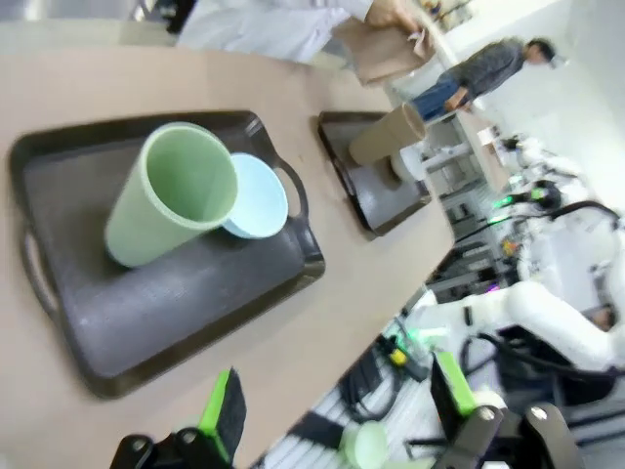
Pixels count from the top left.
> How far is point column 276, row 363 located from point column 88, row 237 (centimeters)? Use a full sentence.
The actual distance between point column 276, row 363 and point column 88, row 237 is close to 28.8 cm.
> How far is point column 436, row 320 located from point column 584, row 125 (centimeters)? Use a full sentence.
The actual distance between point column 436, row 320 and point column 584, row 125 is close to 371.1 cm.
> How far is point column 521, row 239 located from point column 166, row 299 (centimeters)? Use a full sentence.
The actual distance between point column 521, row 239 and point column 166, row 299 is close to 265.2 cm.
